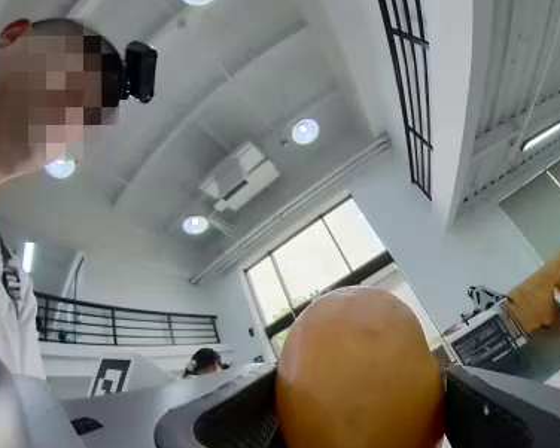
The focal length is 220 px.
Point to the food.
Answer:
[359, 393]

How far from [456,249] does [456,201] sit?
1.102 m

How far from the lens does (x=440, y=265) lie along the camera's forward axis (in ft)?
10.220

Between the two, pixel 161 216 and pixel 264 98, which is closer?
pixel 264 98

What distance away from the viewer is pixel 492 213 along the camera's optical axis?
2878 mm

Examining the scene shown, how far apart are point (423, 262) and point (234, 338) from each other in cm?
438.4

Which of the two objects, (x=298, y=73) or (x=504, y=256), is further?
(x=298, y=73)

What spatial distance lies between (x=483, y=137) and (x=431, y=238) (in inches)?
81.10

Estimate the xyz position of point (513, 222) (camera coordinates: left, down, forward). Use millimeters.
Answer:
(-3995, -190, 2595)

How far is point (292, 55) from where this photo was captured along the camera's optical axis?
3.576 m

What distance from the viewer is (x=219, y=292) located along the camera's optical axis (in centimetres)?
567.1

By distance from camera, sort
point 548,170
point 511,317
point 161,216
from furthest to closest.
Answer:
point 161,216 → point 548,170 → point 511,317

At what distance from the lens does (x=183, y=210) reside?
556.4cm

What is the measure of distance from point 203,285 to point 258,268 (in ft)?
5.147

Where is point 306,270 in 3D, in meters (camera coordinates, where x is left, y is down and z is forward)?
(-0.542, 0.997, 4.826)

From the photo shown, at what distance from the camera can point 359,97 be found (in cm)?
384.4

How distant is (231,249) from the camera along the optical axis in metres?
5.325

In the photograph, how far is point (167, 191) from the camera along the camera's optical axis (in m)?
5.027
